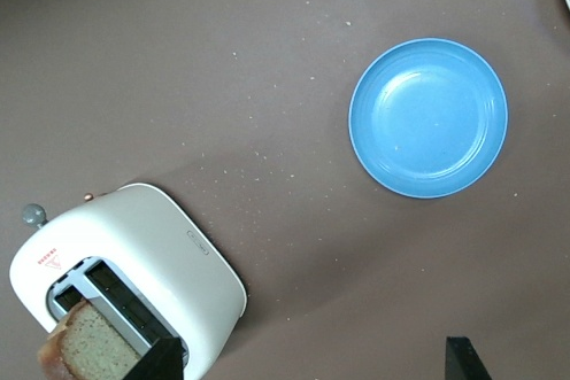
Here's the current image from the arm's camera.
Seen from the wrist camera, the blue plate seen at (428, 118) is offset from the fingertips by 12 cm right.
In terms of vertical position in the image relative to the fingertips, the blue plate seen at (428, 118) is further up.
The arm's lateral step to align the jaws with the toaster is 20 cm left.
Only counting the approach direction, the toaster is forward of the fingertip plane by 27 cm.
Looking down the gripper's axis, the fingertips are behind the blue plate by 41 cm.
